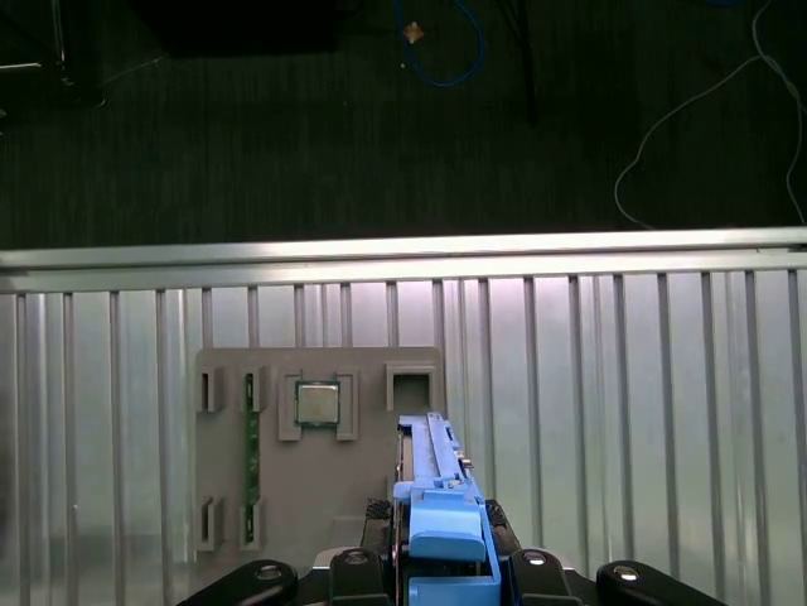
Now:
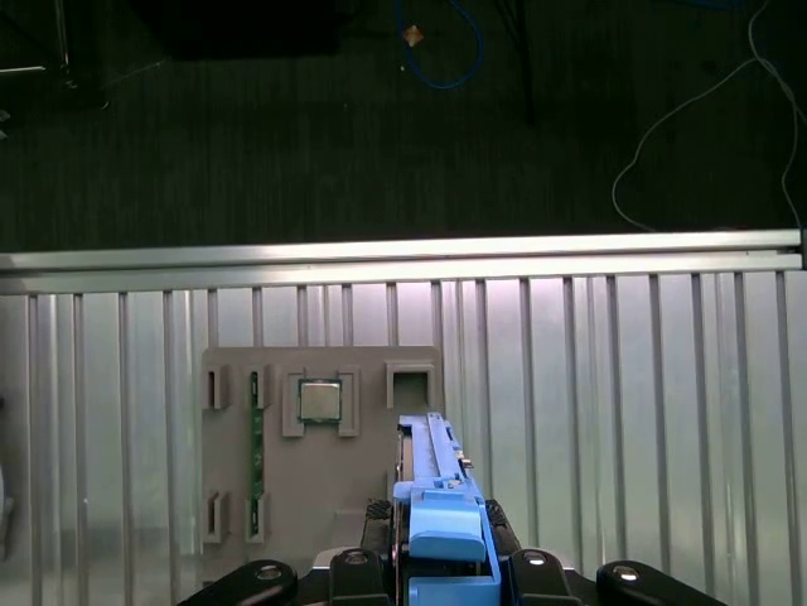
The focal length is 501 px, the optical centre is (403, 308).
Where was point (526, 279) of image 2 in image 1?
[530, 278]
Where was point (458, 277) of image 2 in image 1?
[460, 275]
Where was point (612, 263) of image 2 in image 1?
[618, 261]
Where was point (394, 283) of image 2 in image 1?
[394, 282]
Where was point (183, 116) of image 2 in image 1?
[181, 114]
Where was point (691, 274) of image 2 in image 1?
[701, 273]
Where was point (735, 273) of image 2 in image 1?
[746, 271]
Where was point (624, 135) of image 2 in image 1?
[627, 133]
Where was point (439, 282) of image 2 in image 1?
[441, 280]
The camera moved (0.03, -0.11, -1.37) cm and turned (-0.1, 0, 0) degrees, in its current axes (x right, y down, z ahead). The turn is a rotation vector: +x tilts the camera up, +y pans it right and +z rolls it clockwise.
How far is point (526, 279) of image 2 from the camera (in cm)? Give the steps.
Same point in image 1: (530, 278)
Lens distortion: small
With the camera's turn undone = (530, 278) rotated by (0.1, 0, 0) degrees = (530, 277)
Disparity in x = 530 - 526 = 4 px, too small to triangulate
Estimated depth: about 45.0 cm
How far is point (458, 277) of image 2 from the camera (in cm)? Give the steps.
Same point in image 1: (460, 275)
Lens distortion: small
With the camera's turn undone = (460, 275) rotated by (0.1, 0, 0) degrees = (460, 274)
Disparity in y = 274 - 277 = -3 px, too small to triangulate
Estimated depth: about 44.7 cm
